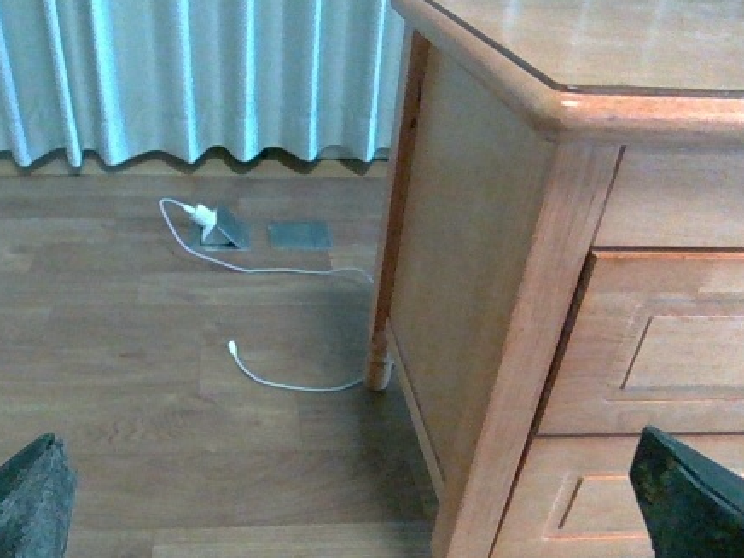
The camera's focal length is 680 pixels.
(1) Right or left: which way to slide the gripper toward the partly top drawer at x=685, y=197?
Solution: Right.
(2) If the gripper moves 38 cm in the direction it points, is it still short of the partly top drawer at x=685, y=197, or not?
Solution: No.
